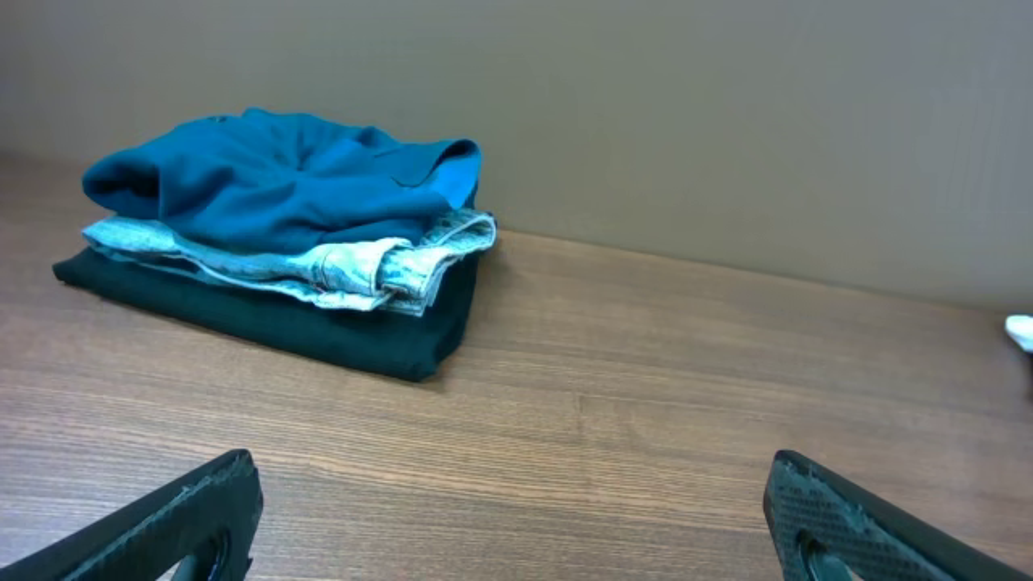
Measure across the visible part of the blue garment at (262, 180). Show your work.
Actual size: about 28.0 cm
Opposite edges: (84, 174), (475, 189)
Size in pixels = sqrt((475 - 84)^2 + (189 - 174)^2) = 391 px
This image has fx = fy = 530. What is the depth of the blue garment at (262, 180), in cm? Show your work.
Depth = focal length * actual size / size in pixels = 530 * 28.0 / 391 = 38.0 cm
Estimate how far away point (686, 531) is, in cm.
30.2
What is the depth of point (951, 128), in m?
0.560
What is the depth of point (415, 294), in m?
0.371
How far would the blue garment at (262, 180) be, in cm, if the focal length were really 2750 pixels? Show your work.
Depth = focal length * actual size / size in pixels = 2750 * 28.0 / 391 = 196.9 cm
